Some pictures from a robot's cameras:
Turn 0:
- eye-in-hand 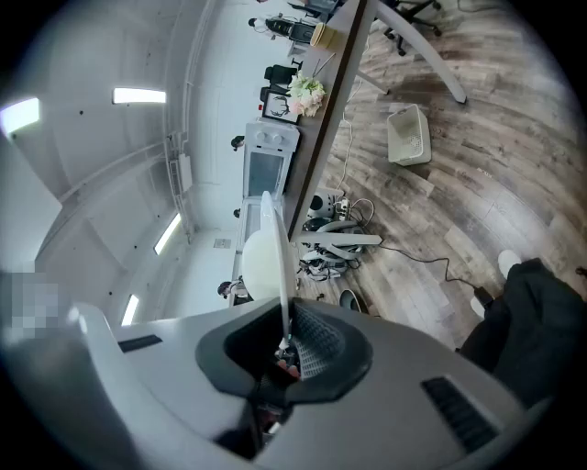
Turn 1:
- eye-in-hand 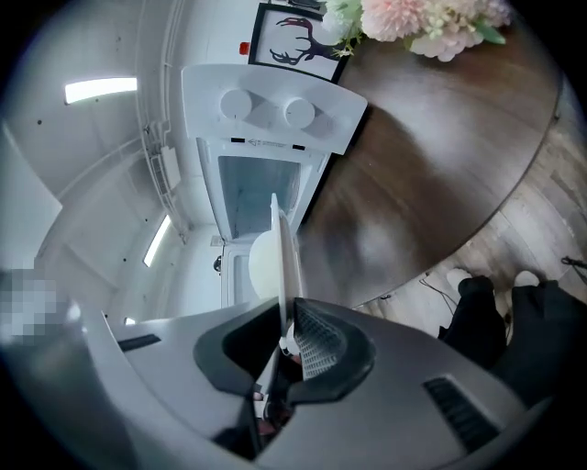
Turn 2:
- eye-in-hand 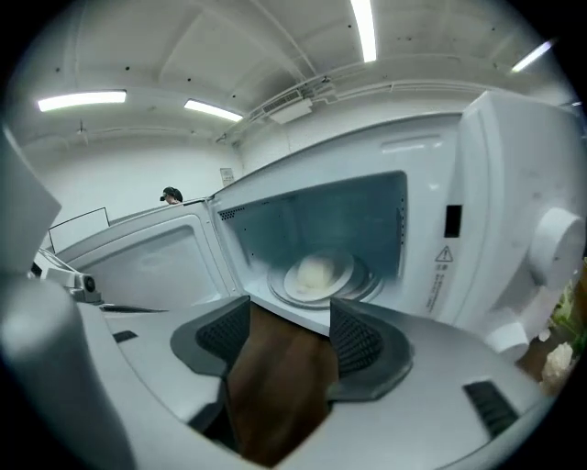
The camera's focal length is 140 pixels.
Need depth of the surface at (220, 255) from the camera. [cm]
25.7cm
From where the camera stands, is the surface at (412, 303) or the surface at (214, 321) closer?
the surface at (214, 321)
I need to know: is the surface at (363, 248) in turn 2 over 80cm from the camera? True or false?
false
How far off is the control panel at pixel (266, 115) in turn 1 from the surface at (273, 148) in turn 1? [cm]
7.2cm
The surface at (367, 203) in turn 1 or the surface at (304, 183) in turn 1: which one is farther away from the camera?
the surface at (304, 183) in turn 1
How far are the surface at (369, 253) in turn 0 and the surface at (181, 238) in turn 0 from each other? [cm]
487.9cm
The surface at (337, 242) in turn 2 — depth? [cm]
41.1cm
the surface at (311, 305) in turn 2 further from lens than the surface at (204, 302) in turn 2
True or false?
false
